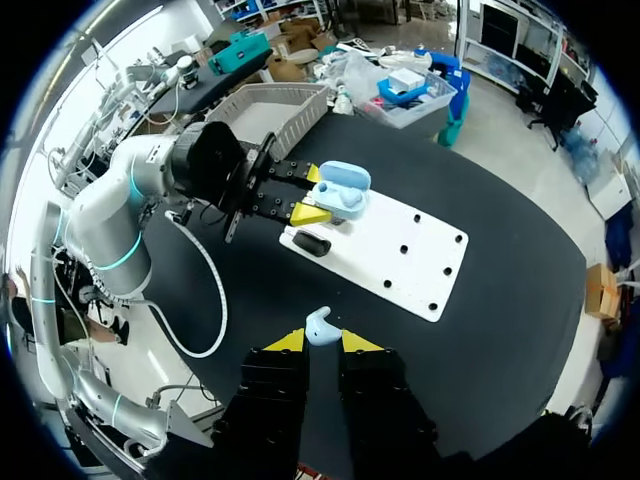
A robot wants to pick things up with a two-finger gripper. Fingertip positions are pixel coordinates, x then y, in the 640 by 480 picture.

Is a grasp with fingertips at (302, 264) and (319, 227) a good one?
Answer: Yes

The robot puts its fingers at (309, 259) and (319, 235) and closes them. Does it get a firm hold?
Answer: Yes

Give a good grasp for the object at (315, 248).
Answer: [[306, 260], [321, 234]]

